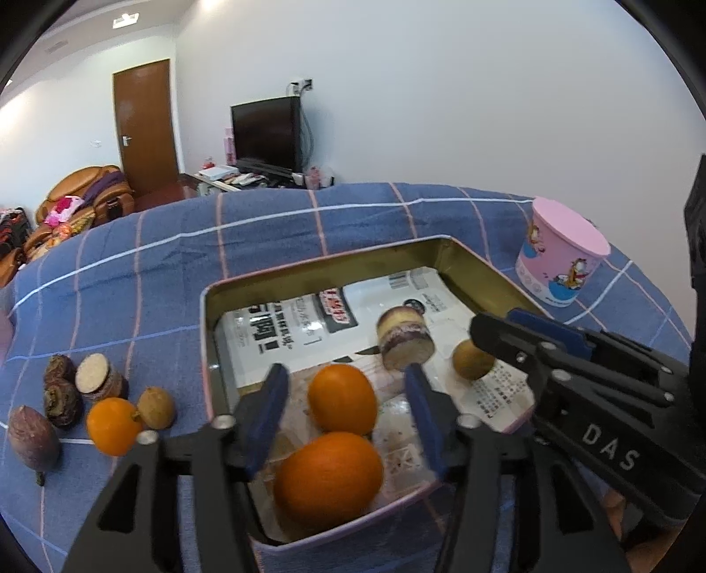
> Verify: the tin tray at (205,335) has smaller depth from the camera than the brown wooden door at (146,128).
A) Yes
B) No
A
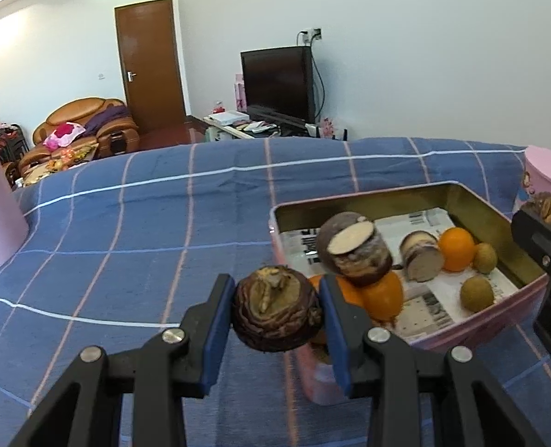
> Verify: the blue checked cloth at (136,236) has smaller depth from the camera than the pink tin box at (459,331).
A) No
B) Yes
A
